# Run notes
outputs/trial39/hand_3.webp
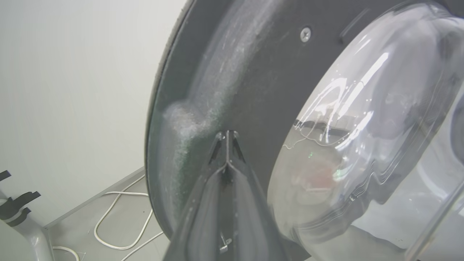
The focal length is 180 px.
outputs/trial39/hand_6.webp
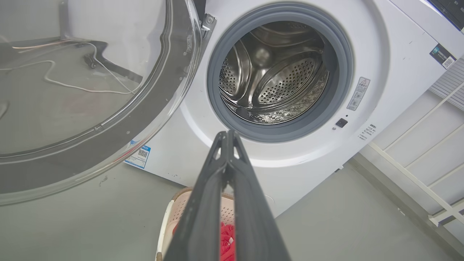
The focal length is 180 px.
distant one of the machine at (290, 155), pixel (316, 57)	pixel (316, 57)
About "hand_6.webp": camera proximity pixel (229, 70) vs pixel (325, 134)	pixel (325, 134)
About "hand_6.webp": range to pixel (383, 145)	1599 mm
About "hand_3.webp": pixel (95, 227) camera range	628 mm
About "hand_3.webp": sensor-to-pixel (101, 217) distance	663 mm
